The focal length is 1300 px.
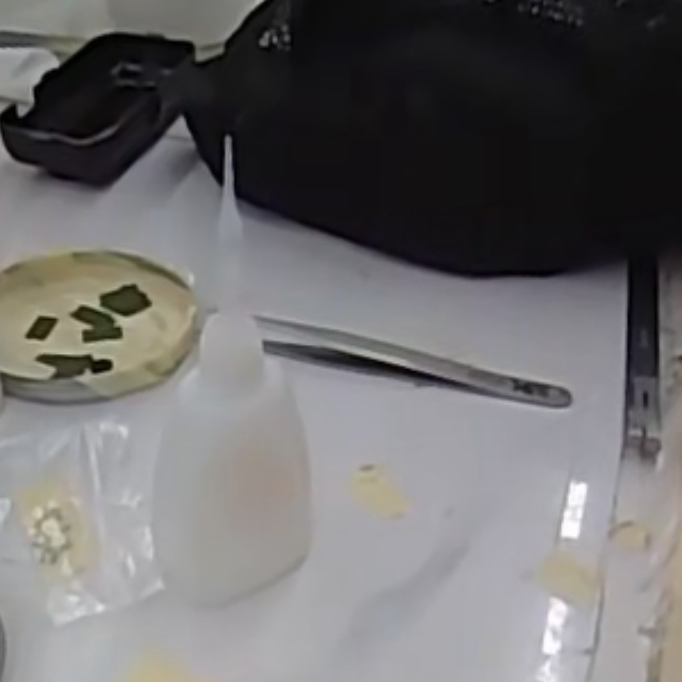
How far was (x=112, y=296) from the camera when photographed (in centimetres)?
47.1

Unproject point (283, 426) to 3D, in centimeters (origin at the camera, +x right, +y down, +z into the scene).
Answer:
(-1.5, 2.2, 33.3)

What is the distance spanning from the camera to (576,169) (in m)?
0.475

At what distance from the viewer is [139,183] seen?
56.8 centimetres

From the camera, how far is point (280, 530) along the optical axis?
347 millimetres

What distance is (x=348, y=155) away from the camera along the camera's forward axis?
0.467 meters

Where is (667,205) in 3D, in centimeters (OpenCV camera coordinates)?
(12.4, -5.2, 49.5)

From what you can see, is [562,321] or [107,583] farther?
[562,321]

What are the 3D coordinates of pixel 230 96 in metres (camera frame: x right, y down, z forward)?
(-0.042, -0.094, 0.496)

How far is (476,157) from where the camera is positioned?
46.3 cm

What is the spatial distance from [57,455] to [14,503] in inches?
0.99

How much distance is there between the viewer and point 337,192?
0.482 metres

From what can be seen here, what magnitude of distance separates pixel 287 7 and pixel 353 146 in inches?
2.59

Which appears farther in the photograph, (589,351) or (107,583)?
(589,351)

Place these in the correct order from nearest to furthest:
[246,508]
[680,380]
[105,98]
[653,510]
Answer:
[246,508] < [653,510] < [680,380] < [105,98]

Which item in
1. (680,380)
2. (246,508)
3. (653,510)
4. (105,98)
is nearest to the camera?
(246,508)

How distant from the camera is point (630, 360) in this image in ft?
1.458

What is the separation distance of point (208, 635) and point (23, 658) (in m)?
0.047

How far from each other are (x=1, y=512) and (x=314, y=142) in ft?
0.587

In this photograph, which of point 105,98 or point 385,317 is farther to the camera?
point 105,98

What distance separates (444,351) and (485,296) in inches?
1.99

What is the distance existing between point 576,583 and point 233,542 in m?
0.098

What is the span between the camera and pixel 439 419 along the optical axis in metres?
0.421
